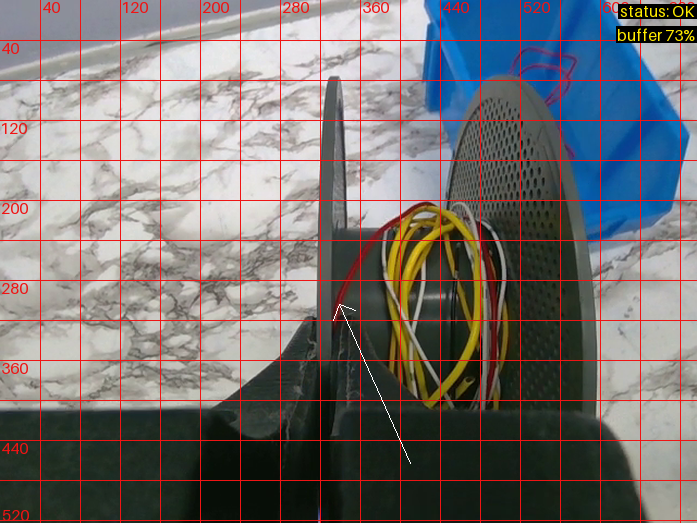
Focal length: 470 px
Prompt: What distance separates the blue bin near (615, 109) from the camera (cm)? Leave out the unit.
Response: 41.4

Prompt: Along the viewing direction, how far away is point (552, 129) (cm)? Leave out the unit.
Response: 13.1

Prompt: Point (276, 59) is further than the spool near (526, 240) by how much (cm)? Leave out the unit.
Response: 41.5

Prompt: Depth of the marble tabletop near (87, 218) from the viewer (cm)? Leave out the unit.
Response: 49.5

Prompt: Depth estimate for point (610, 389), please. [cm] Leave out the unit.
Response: 39.3

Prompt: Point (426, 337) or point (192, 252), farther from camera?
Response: point (192, 252)

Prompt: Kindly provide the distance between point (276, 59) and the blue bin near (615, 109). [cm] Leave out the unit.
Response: 37.0

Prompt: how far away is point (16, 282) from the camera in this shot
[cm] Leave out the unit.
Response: 47.1

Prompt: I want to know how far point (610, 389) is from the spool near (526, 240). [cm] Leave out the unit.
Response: 32.0

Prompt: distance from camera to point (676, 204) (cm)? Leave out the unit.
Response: 45.3

